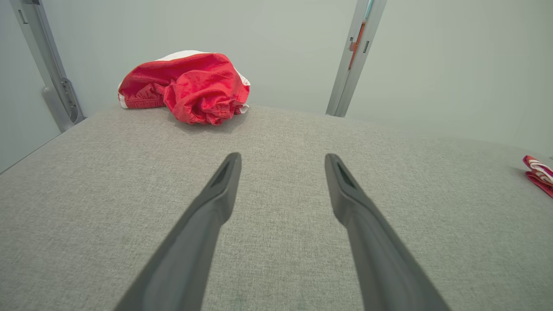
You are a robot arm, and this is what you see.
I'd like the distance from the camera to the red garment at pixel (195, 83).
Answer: 33.8 cm
